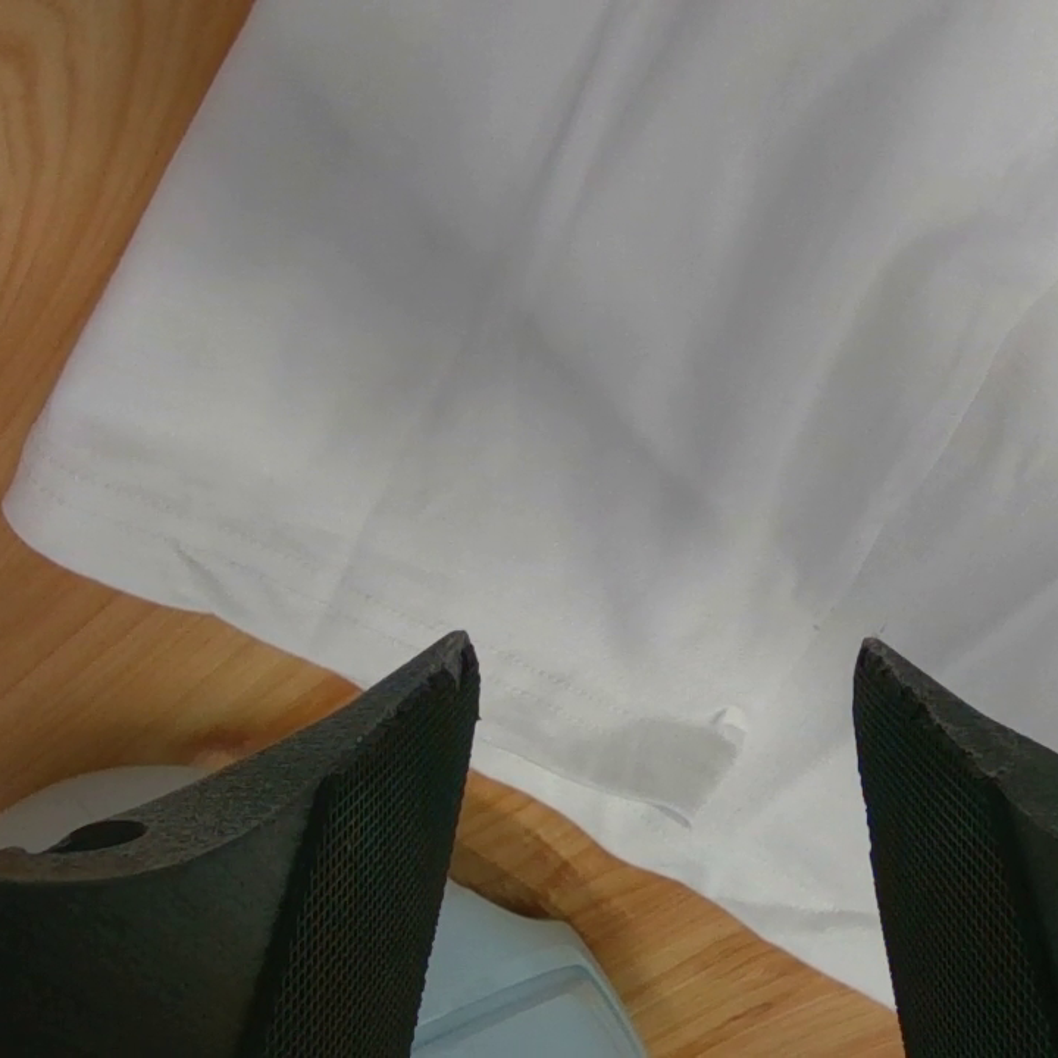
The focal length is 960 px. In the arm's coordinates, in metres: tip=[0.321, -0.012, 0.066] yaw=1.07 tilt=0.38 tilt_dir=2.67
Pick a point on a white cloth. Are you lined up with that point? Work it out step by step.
White cloth: pixel (684, 343)
Spot straight below the gripper: (669, 494)
Gap right in the image ~ 0.002 m
Gap up in the image ~ 0.033 m
Image right, in the arm's axes = (cos(yaw), sin(yaw)) = (cos(1.07), sin(1.07)) = (0.480, 0.877)
Image up, in the arm's axes = (-sin(yaw), cos(yaw)) = (-0.877, 0.480)
Move = gap right * image right + gap up * image up = 0.002 * (0.480, 0.877) + 0.033 * (-0.877, 0.480) = (-0.028, 0.018) m
Goal = tip + move = (0.321, -0.012) + (-0.028, 0.018) = (0.293, 0.006) m
Length of the move = sqrt((-0.028)**2 + 0.018**2) = 0.033 m
Lined up (within 0.02 m)? 0.033 >= 0.02, so no
